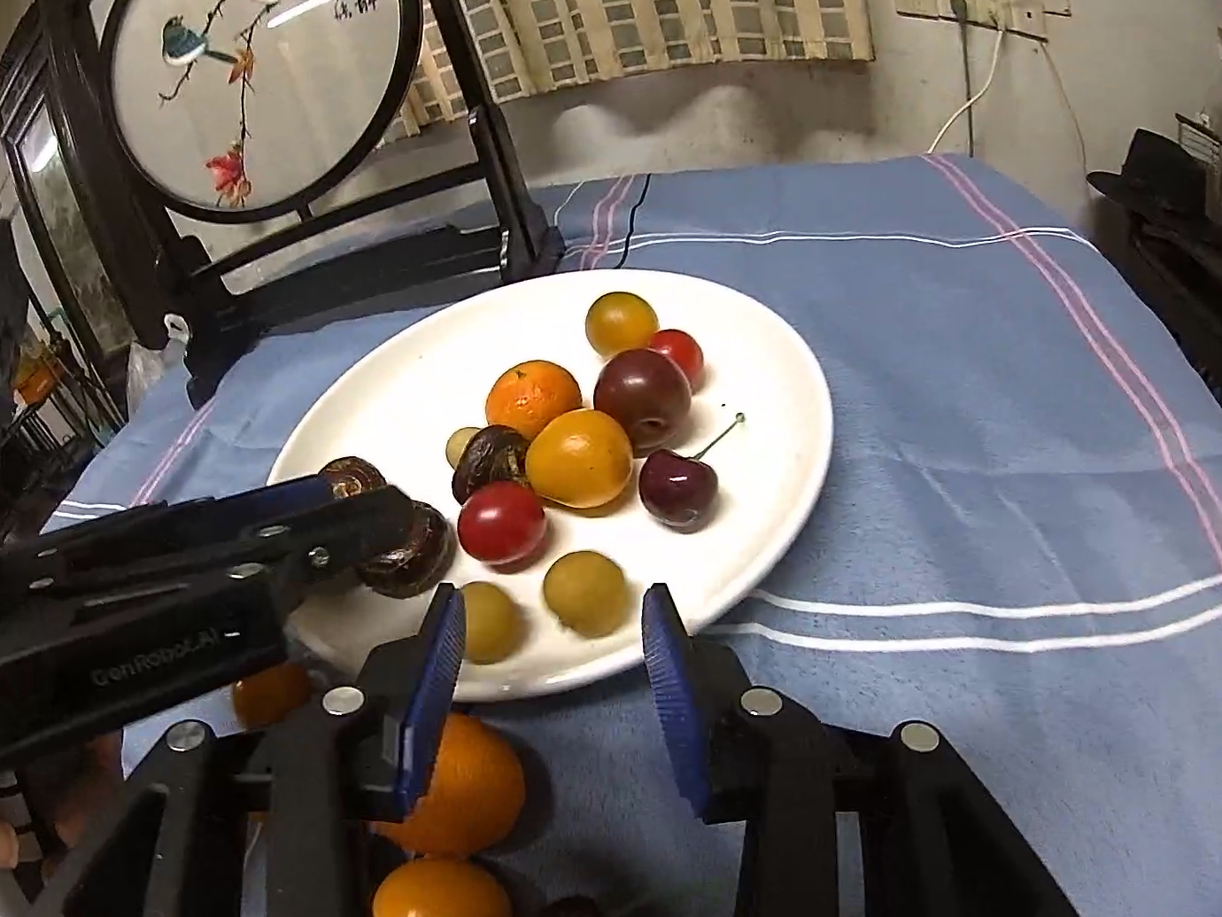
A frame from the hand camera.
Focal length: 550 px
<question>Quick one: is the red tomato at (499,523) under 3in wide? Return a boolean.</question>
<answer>true</answer>
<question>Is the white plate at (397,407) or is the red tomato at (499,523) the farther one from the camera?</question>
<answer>the white plate</answer>
